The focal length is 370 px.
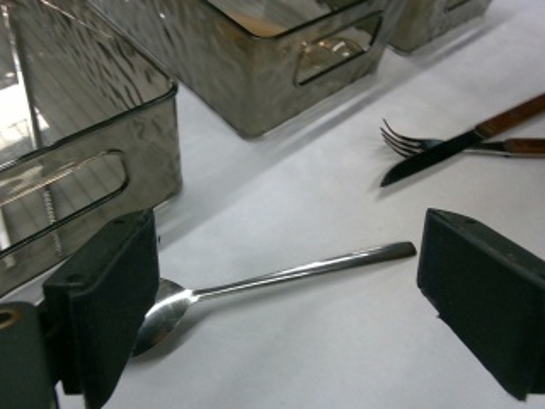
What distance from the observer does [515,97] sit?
0.322 meters

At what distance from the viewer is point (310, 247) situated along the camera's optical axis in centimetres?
21.3

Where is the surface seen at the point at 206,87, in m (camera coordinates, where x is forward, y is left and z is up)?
(0.255, 0.046, 0.081)

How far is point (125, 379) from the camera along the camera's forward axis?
0.532 ft

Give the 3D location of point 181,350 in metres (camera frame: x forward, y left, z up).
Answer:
(0.172, 0.043, -0.069)

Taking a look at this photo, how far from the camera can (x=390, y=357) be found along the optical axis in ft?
0.602

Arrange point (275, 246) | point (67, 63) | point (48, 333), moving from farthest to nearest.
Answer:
1. point (67, 63)
2. point (275, 246)
3. point (48, 333)

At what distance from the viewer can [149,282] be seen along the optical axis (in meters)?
0.085

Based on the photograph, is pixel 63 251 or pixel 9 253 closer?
pixel 9 253

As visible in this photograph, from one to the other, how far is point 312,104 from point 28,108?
0.654ft

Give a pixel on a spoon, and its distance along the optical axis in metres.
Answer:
(266, 276), 0.198 metres

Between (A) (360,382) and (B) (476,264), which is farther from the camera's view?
(A) (360,382)

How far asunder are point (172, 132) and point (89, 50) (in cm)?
10.2

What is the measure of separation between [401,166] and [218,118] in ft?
0.425

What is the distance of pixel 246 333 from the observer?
18.1cm

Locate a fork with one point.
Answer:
(411, 142)

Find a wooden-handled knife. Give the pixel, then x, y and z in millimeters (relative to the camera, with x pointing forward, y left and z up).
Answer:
[470,135], at (274, -145, 51)

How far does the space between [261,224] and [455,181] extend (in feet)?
0.461

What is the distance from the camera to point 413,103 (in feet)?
0.985

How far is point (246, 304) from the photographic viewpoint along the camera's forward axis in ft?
0.621
